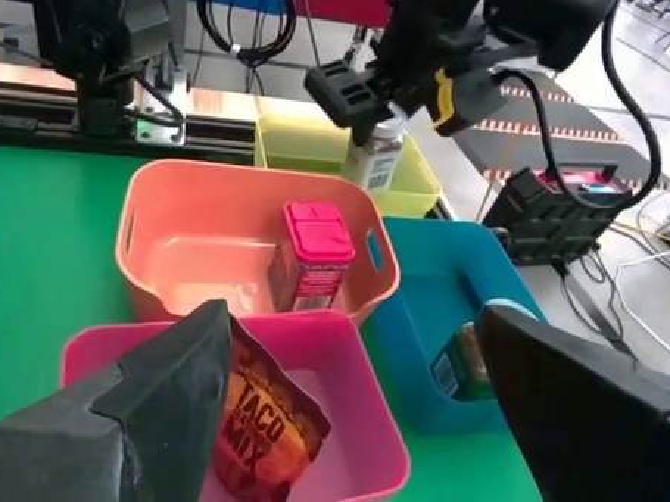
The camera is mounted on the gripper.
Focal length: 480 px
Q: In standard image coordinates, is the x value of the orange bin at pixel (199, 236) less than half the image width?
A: yes
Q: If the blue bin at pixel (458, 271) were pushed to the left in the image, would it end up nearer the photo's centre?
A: yes
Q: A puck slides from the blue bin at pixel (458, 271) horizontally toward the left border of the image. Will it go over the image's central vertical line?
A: yes
